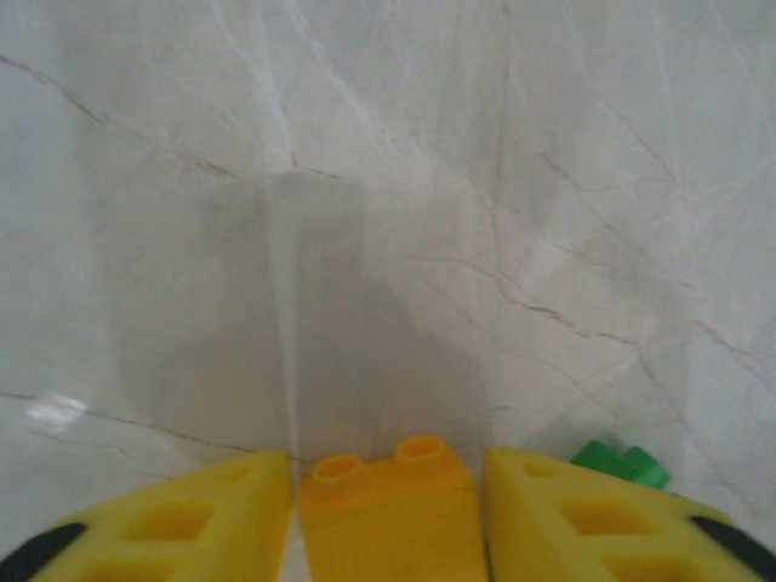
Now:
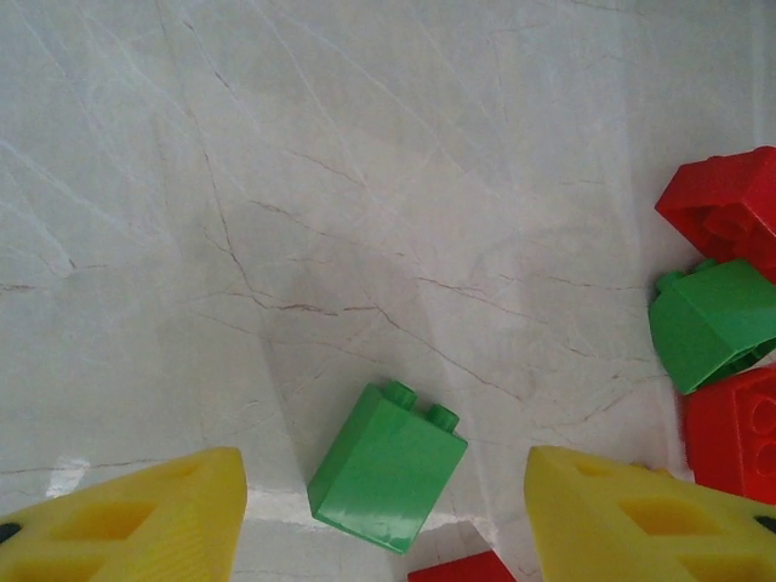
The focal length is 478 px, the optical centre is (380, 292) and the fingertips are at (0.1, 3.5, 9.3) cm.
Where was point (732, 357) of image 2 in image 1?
out of view
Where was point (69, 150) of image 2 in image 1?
[344, 6]
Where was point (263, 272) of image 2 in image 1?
[521, 252]
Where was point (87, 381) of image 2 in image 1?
[256, 327]
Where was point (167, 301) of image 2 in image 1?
[394, 251]
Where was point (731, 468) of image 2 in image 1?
out of view
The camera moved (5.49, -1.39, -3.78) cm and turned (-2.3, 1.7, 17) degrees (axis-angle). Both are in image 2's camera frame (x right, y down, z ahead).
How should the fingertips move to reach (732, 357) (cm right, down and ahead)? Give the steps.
Match in image 1: out of view, so can't triangulate
Depth ~ 14.7 cm
Right of the camera ~ 11.0 cm
Down from the camera ~ 2.0 cm
Offset = (right, down, depth) - fingertips = (11.0, 2.0, 14.7) - (0.1, 3.5, 9.3) = (10.9, -1.5, 5.4) cm
Would closing now pinch that exact spot? no
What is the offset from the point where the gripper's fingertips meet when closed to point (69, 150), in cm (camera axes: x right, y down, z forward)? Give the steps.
Match in image 1: (344, 6)
Lens distortion: small
Without the rotation = (344, 6) rotated by (2.3, -1.7, -17) degrees = (241, 4)
Disparity in x = 241 - 69 = 172 px
Pixels from centre = 241 - 380 = -139 px
Depth = (focal length * move right - pixels from centre * move ahead) / disparity = (478 * 5.49 - (-139) * (-3.78)) / 172 = (2624.22 - 525.42) / 172 = 2098.8 / 172 = 12.2 cm
Right of the camera ~ -8.1 cm
Down from the camera ~ -3.7 cm
Offset = (right, down, depth) - fingertips = (-8.1, -3.7, 12.2) - (0.1, 3.5, 9.3) = (-8.2, -7.2, 2.9) cm
Would closing now pinch that exact spot? no
